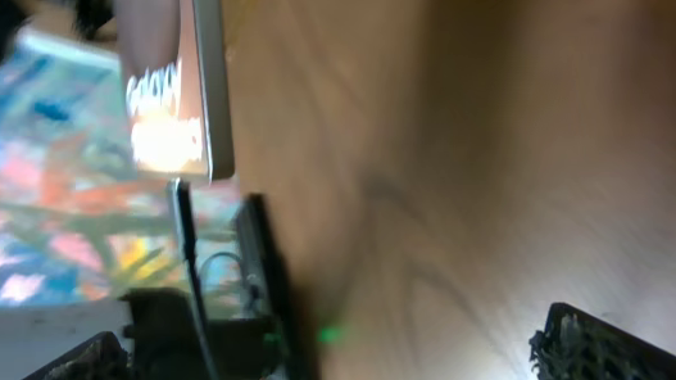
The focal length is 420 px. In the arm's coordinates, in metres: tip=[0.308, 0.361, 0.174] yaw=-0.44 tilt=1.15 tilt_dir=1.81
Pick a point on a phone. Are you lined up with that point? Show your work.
Phone: pixel (158, 98)
Going straight down, the gripper lands at: (637, 355)
Error right in the image ≈ -0.045 m
Error up in the image ≈ 0.081 m
Image right, in the arm's axes = (cos(yaw), sin(yaw)) = (cos(-0.44), sin(-0.44)) = (0.905, -0.426)
Image up, in the arm's axes = (-sin(yaw), cos(yaw)) = (0.426, 0.905)
Move = error right · image right + error up · image up = -0.045 · (0.905, -0.426) + 0.081 · (0.426, 0.905) = (-0.006, 0.092) m
New position = tip + move = (0.308, 0.361) + (-0.006, 0.092) = (0.302, 0.453) m
Length of the move = √((-0.006)² + 0.092²) = 0.092 m
Lined up (within 0.02 m)? 0.092 ≥ 0.02, so no
